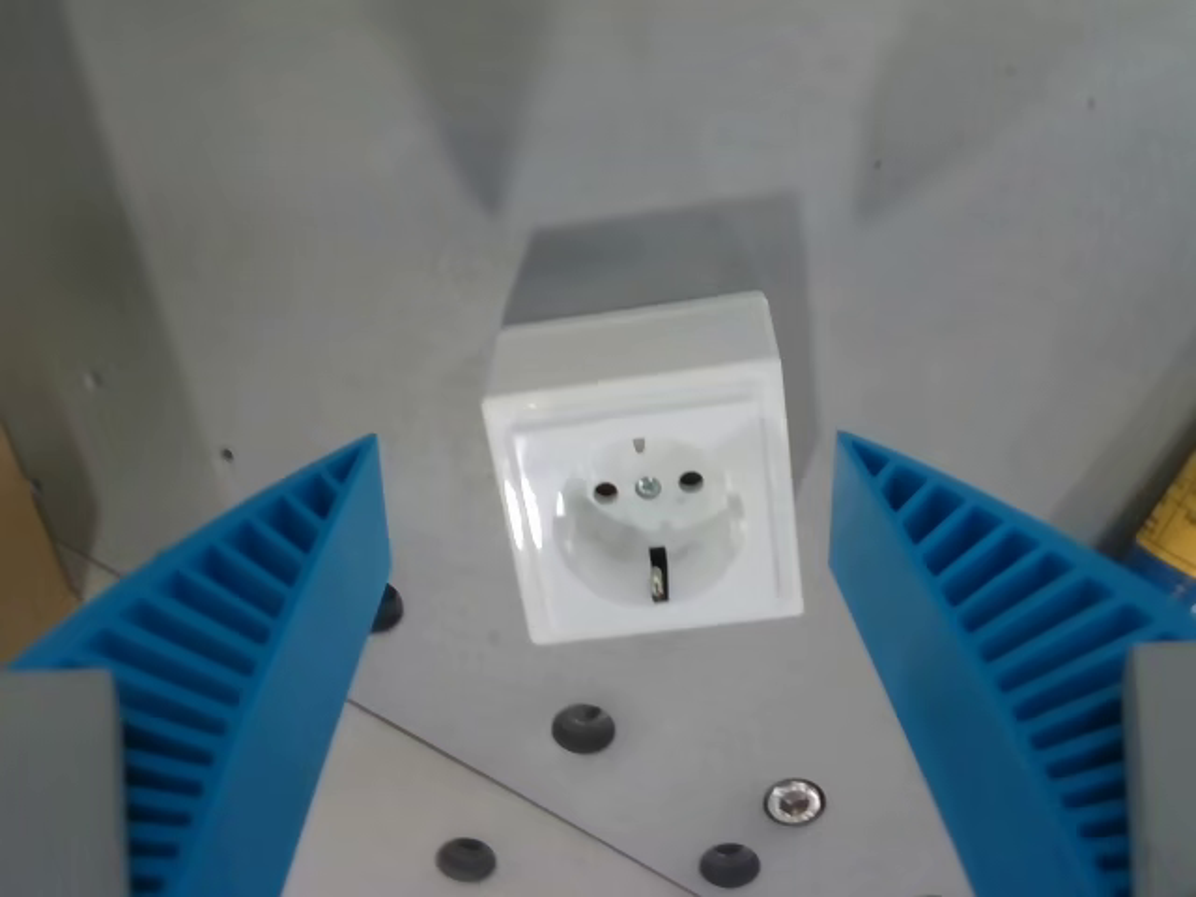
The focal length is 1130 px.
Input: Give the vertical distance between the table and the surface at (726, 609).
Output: 4.8 centimetres.
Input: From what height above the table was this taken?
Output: 25.7 centimetres.
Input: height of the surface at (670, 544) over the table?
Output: 3.6 centimetres.
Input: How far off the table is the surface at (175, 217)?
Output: 0.0 centimetres.
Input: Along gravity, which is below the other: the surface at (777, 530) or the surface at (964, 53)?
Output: The surface at (964, 53).
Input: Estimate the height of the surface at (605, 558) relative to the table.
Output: 4.2 centimetres.
